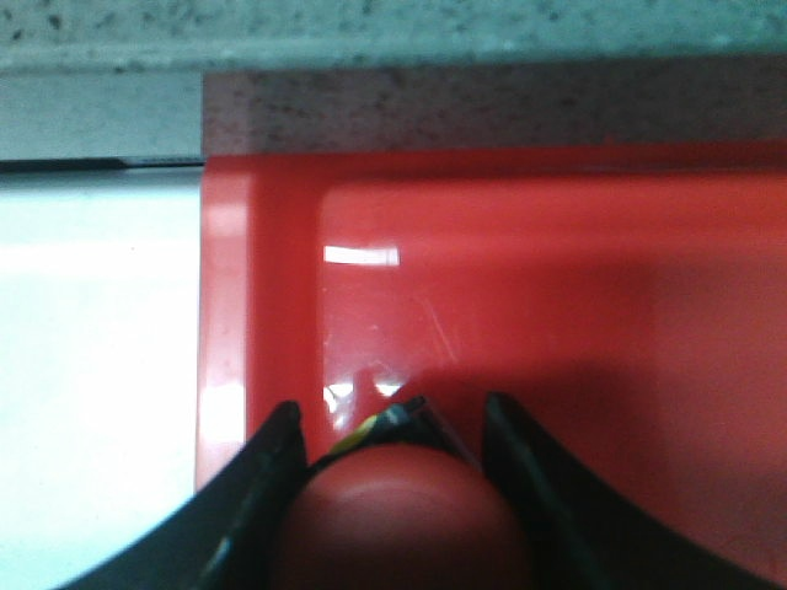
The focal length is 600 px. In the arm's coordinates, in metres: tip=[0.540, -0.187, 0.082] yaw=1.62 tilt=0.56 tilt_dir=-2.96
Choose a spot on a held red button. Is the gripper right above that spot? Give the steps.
Held red button: pixel (401, 523)
Going straight down, the gripper lands at: (401, 445)
Offset right in the image ≈ 0.003 m
Offset up in the image ≈ -0.008 m
Image right, in the arm's axes = (cos(yaw), sin(yaw)) = (cos(1.62), sin(1.62)) = (-0.049, 0.999)
Image up, in the arm's axes = (-sin(yaw), cos(yaw)) = (-0.999, -0.049)
Move = offset right × image right + offset up × image up = 0.003 × (-0.049, 0.999) + (-0.008) × (-0.999, -0.049) = (0.008, 0.003) m
New position = tip + move = (0.540, -0.187) + (0.008, 0.003) = (0.548, -0.184) m
Distance to move = √(0.008² + 0.003²) = 0.009 m
Lined up (within 0.02 m)? 0.009 < 0.02, so yes
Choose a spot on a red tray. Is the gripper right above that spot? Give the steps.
Red tray: pixel (552, 272)
Going straight down, the gripper lands at: (401, 445)
Offset right in the image ≈ 0.040 m
Offset up in the image ≈ 0.042 m
Image right, in the arm's axes = (cos(yaw), sin(yaw)) = (cos(1.62), sin(1.62)) = (-0.049, 0.999)
Image up, in the arm's axes = (-sin(yaw), cos(yaw)) = (-0.999, -0.049)
Move = offset right × image right + offset up × image up = 0.040 × (-0.049, 0.999) + 0.042 × (-0.999, -0.049) = (-0.044, 0.038) m
New position = tip + move = (0.540, -0.187) + (-0.044, 0.038) = (0.496, -0.149) m
Distance to move = √((-0.044)² + 0.038²) = 0.058 m
Lined up (within 0.02 m)? 0.058 ≥ 0.02, so no
